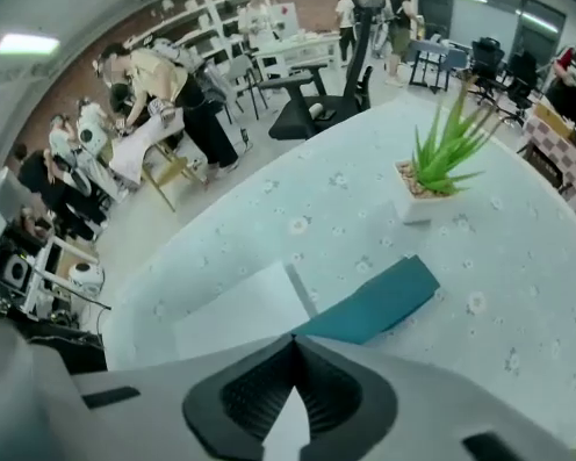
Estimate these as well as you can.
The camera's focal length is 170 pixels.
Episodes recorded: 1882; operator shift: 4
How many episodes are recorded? 1882 episodes
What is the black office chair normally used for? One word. Sitting
What depth would a depth sensor at the camera report for pixel (318, 332)? Tell me briefly. Estimated at 92 mm.
Pixel (323, 200): less than 89 mm from camera? no
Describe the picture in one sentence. A gripper is over a pale table holding a spiky green plant in a white pot, a flat white item and a teal object, with people and chairs in a busy room behind.
What's the camera depth reading for the point at pixel (375, 300)? Tell me briefly. About 97 mm.
Nearer to camera: the small potted plant at pixel (439, 165), or pixel (244, 127)? Tell me briefly. Should be the small potted plant at pixel (439, 165).
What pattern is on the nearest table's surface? It has a scattered pattern of small flowers.
